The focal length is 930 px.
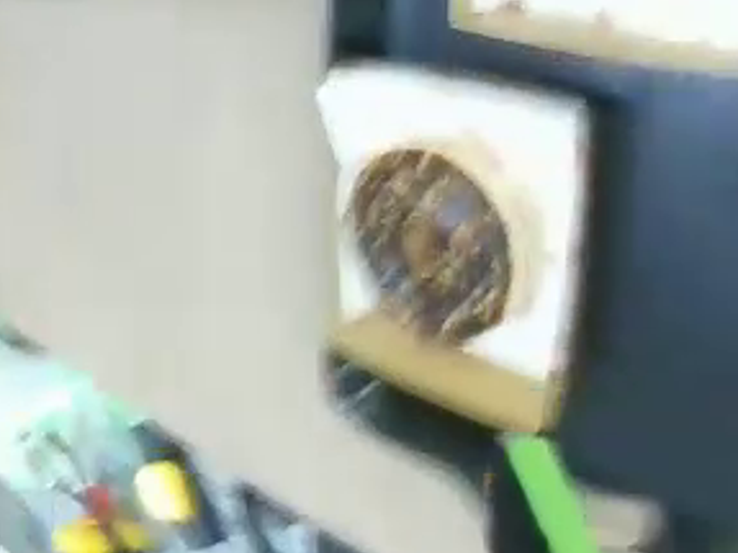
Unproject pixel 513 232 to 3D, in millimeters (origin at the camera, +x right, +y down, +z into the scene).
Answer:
(60, -18, 386)

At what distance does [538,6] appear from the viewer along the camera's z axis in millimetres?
344

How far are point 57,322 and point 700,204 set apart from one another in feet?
1.806

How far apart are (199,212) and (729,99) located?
1.124 ft

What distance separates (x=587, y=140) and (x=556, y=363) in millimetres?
98

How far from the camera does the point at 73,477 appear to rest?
3.401ft

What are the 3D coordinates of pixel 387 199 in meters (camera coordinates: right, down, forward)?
(0.008, -0.034, 0.419)

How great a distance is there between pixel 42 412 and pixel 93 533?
0.507 ft

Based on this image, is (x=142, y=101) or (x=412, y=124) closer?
(x=412, y=124)

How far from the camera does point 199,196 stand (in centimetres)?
57.1

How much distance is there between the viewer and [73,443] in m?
1.048

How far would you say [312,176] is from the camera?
50.2cm

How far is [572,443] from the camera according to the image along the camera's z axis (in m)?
0.431

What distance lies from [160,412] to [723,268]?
445 mm

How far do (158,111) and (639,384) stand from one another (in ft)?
1.126

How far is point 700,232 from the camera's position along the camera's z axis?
36.0 centimetres

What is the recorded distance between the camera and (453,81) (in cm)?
38.3

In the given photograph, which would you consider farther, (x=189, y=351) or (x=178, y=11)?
(x=189, y=351)

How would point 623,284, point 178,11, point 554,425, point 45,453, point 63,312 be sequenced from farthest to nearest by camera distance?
point 45,453 > point 63,312 > point 178,11 > point 554,425 > point 623,284

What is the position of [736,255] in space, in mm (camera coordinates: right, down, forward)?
(147, -6, 353)

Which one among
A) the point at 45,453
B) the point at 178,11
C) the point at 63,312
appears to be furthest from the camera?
the point at 45,453

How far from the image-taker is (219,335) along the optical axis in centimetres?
59.9
